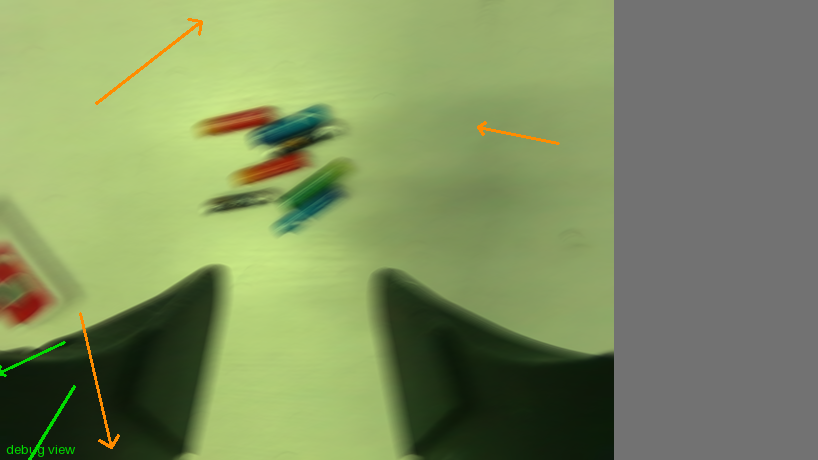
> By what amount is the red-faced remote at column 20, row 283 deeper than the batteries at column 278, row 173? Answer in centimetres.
4.3 cm
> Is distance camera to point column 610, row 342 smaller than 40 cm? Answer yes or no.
yes
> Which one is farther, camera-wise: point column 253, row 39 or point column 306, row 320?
point column 306, row 320
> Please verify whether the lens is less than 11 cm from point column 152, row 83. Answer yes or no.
no
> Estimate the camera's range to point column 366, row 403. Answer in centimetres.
26.8 cm
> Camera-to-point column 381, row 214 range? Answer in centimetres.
23.1 cm
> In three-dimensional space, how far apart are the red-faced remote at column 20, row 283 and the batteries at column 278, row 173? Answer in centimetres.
20.7 cm
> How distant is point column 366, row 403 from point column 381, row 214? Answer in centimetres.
13.8 cm
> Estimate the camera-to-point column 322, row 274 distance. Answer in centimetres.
24.8 cm
